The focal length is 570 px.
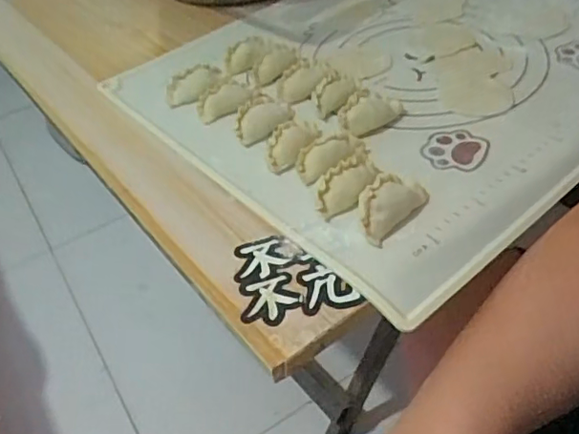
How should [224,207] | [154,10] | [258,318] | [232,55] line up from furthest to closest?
[154,10] → [232,55] → [224,207] → [258,318]

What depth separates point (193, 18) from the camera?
699 mm

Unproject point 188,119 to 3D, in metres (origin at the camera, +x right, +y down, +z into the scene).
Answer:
(-0.088, -0.085, 0.505)

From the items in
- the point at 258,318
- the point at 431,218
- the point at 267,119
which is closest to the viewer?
the point at 258,318

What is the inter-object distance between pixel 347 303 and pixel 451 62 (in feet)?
0.944

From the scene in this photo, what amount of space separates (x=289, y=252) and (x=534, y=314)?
15.5 centimetres

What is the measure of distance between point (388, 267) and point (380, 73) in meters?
0.234

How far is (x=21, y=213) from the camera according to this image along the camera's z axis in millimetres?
1294

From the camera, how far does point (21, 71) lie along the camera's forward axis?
1.988ft

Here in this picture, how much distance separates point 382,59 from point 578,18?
19.9 centimetres

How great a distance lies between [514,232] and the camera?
378mm

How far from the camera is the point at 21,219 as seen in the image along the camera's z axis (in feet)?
4.203

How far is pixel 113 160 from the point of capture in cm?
46.6

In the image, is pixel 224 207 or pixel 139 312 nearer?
pixel 224 207

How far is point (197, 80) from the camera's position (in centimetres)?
53.0

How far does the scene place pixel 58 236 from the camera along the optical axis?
4.075 ft

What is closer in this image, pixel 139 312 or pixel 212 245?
pixel 212 245

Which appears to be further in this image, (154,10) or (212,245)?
(154,10)

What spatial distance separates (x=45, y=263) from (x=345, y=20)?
34.33 inches

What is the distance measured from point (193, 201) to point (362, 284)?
5.94 inches

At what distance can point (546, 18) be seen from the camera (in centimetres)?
55.7

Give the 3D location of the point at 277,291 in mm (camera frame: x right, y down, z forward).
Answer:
(-7, 47, 355)

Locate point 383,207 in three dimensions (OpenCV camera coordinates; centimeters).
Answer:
(6.2, -0.6, 37.2)
